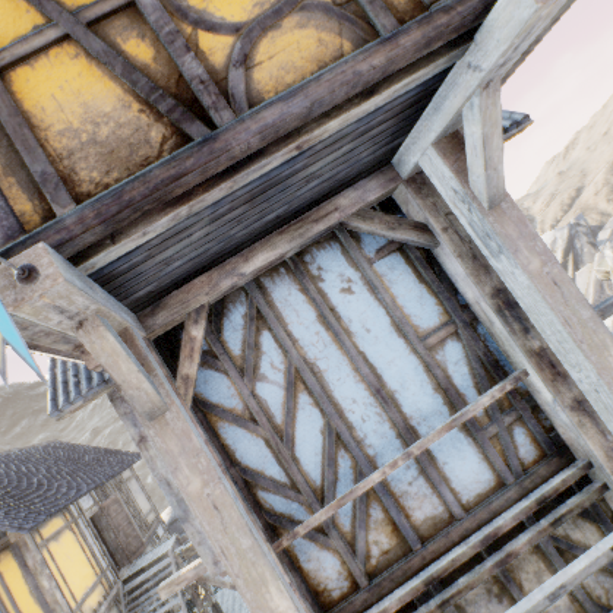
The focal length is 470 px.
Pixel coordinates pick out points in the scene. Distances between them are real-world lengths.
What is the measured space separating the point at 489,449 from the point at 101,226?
141 inches

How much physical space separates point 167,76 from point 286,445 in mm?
2857

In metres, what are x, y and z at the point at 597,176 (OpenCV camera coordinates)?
(33.00, -14.90, 59.15)

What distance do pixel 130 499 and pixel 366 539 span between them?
17.9 metres

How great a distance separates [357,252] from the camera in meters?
4.32

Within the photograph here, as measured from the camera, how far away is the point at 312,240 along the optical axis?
4078 millimetres

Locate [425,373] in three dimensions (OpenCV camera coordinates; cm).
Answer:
(100, 60, 424)

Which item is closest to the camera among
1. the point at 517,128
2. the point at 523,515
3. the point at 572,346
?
the point at 572,346

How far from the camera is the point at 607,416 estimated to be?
139 inches

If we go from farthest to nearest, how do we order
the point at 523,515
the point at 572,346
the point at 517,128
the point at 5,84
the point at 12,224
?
the point at 517,128 → the point at 523,515 → the point at 572,346 → the point at 5,84 → the point at 12,224

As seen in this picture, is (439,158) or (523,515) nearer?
(439,158)

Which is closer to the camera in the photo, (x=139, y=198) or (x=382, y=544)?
(x=139, y=198)

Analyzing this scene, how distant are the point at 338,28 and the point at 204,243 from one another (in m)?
1.48

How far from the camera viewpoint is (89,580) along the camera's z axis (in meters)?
12.0

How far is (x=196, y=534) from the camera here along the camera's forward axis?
20.5ft

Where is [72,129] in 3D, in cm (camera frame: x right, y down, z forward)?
(-117, -88, 223)

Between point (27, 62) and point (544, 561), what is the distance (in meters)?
5.10

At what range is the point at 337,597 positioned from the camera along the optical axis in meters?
3.77

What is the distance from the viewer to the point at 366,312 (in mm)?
4261

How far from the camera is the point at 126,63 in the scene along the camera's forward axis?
90.6 inches

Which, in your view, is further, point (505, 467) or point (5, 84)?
point (505, 467)

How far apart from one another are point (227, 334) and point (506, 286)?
223 cm

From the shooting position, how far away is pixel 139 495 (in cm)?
2011
